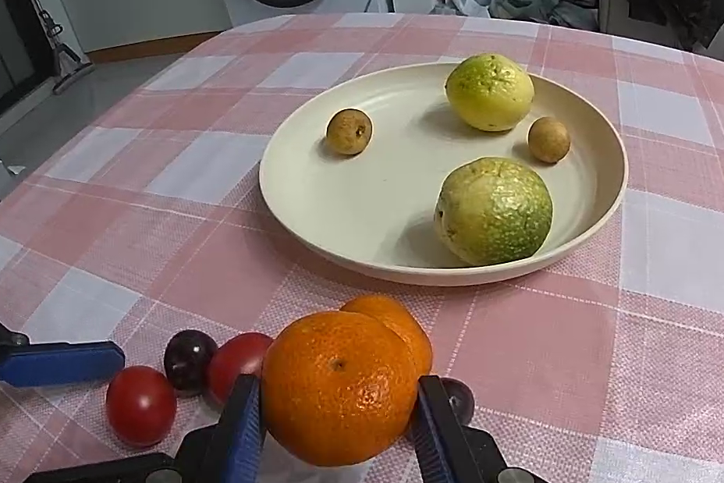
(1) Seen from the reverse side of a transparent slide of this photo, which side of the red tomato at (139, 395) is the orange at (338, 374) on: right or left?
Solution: left
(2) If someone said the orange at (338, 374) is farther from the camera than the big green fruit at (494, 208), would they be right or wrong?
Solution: wrong
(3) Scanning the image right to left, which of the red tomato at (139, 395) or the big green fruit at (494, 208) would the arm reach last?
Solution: the red tomato
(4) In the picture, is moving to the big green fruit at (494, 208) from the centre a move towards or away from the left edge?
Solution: away from
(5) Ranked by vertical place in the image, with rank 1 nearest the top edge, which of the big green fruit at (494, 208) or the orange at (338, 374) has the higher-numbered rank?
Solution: the orange
